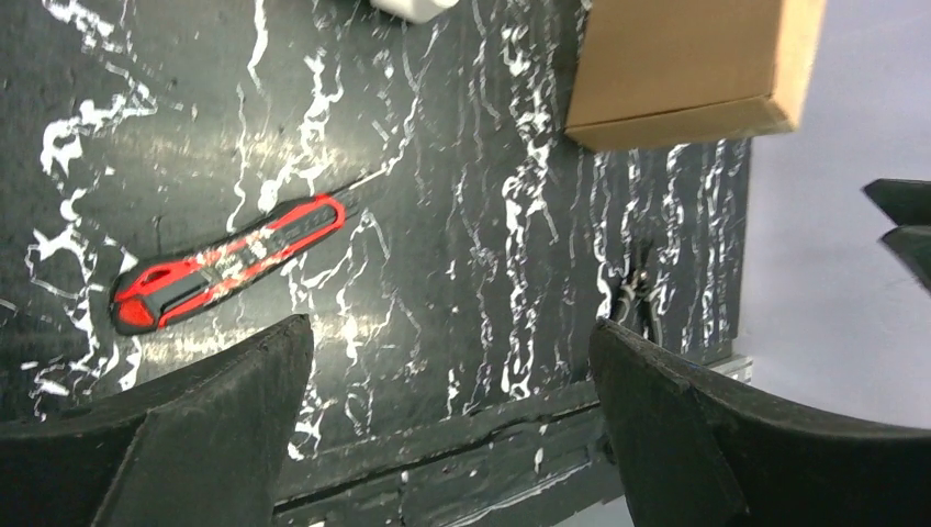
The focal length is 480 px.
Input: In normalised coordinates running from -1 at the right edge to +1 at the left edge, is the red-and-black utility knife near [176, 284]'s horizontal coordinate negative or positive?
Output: Positive
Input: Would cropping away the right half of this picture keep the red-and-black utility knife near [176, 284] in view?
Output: Yes
